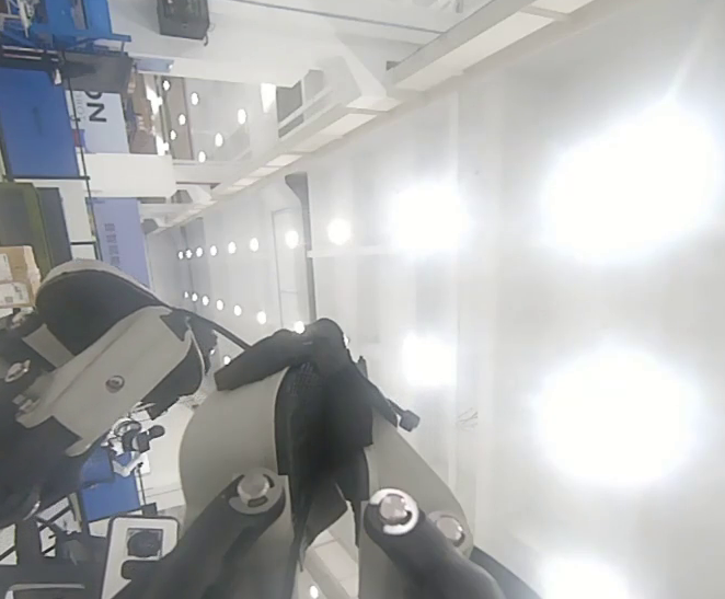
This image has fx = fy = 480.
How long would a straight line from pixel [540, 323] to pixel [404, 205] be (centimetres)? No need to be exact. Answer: Roughly 217 centimetres in a straight line.
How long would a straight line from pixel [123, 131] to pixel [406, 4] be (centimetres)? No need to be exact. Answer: Roughly 352 centimetres in a straight line.
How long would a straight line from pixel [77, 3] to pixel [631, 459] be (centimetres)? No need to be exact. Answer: Roughly 659 centimetres in a straight line.
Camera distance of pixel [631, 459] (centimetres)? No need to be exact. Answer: About 412 centimetres.
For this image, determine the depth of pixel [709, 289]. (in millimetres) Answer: It's 3782 millimetres away.
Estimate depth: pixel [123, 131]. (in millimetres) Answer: 6114 millimetres.
